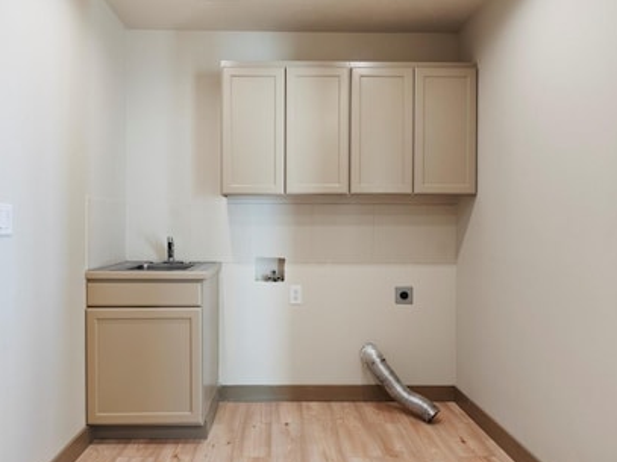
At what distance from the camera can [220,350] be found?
302 centimetres

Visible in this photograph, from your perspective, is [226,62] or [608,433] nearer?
[608,433]

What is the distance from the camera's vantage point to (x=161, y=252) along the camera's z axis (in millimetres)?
3001

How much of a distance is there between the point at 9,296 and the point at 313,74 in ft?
6.48

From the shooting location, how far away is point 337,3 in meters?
2.66

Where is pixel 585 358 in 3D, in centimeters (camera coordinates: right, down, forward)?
(106, 49, 180)

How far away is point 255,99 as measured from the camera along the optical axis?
2.72m

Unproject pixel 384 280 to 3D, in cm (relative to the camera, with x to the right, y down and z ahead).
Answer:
(51, 34, 310)

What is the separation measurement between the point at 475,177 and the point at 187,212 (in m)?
1.86

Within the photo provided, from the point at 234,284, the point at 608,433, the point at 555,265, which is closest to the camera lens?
the point at 608,433

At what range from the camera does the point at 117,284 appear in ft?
7.73

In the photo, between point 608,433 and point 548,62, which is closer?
point 608,433

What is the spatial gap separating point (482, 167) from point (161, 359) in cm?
213

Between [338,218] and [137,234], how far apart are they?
1362 millimetres

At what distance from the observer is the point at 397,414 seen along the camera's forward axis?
286cm

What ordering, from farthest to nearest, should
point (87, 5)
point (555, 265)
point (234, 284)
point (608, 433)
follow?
1. point (234, 284)
2. point (87, 5)
3. point (555, 265)
4. point (608, 433)

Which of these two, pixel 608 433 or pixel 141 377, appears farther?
pixel 141 377

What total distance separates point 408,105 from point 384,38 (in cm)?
64

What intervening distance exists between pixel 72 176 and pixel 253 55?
148 cm

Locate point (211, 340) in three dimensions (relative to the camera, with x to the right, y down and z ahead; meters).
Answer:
(-0.59, 0.65, 2.70)

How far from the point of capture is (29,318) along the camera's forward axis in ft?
5.93

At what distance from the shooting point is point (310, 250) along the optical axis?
121 inches

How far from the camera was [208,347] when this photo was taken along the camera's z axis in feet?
8.50
